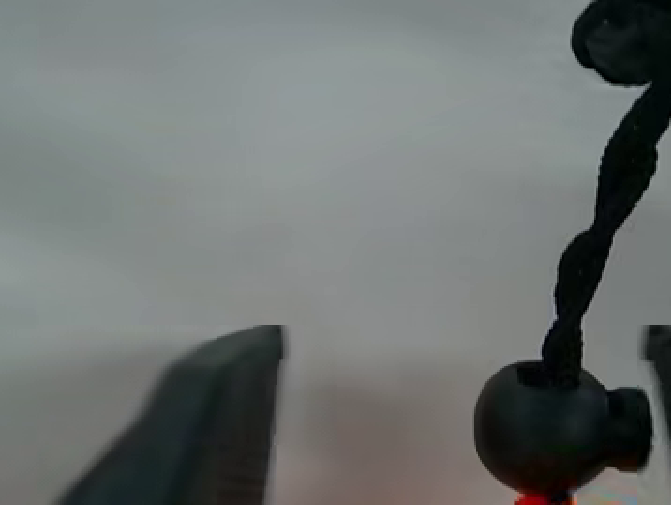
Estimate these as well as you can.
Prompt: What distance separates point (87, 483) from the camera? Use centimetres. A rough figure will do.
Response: 7 centimetres.

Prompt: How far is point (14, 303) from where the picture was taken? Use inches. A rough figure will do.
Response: 5 inches.

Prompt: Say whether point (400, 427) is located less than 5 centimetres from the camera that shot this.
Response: Nope.

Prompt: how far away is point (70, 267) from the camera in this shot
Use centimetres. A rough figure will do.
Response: 13 centimetres.

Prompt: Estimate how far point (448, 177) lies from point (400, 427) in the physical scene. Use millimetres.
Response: 68 millimetres.

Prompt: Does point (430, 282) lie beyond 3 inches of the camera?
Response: Yep.

